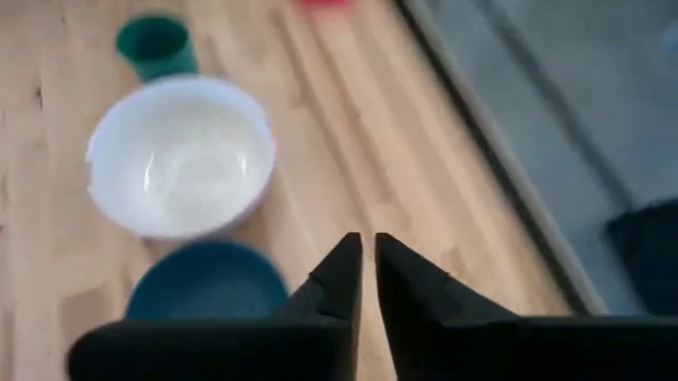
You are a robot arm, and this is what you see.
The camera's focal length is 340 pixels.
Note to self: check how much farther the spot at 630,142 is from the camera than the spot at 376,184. About 112.1 cm further away.
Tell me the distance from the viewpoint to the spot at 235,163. Roughly 41.4 cm from the viewpoint.
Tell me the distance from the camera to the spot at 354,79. Close to 51.4 cm.
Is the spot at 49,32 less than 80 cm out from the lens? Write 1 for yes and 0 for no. 1
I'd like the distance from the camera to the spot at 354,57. Approximately 53.1 cm.
